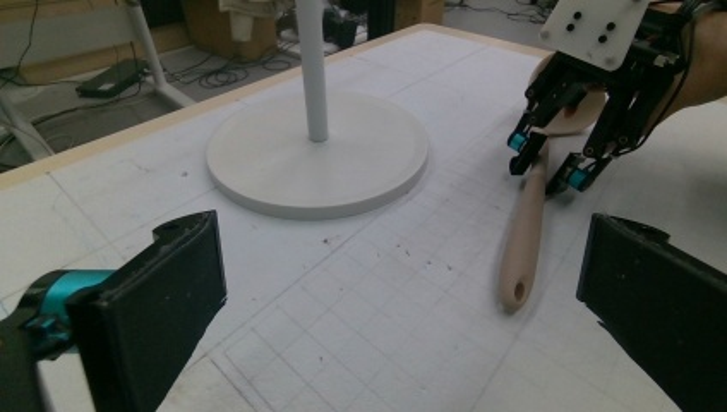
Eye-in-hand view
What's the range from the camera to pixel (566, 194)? about 317 mm
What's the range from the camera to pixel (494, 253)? about 265 mm
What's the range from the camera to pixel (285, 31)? about 2476 mm
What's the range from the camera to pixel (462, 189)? about 320 mm
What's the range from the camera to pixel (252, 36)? about 2174 mm
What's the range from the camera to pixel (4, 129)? about 1553 mm
